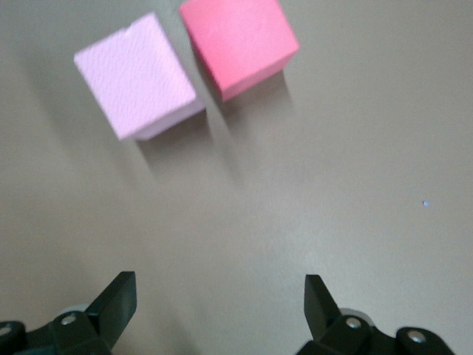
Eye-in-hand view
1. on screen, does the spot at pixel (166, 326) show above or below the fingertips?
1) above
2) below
2)
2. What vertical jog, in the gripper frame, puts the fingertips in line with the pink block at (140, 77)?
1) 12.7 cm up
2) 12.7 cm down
1)
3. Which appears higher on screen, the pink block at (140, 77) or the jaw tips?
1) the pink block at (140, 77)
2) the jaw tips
1)
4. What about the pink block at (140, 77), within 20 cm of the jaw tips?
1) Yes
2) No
1)
